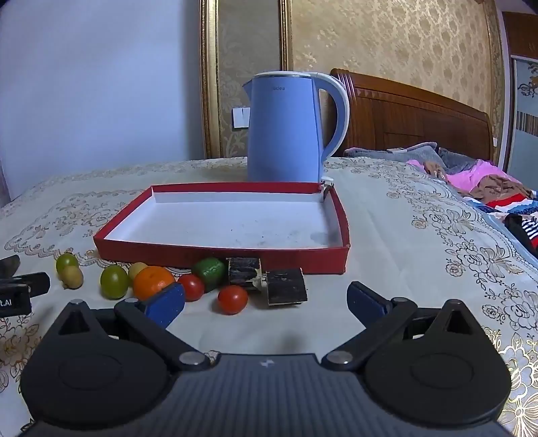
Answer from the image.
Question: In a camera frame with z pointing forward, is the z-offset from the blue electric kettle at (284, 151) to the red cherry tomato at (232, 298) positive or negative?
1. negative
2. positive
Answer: 1

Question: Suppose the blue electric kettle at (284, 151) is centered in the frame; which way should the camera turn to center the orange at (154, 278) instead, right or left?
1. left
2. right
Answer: 1

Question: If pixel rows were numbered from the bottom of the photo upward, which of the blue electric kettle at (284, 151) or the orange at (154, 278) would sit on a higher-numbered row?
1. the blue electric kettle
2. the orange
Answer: 1

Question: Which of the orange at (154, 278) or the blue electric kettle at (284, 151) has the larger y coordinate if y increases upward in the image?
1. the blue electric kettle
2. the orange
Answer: 1

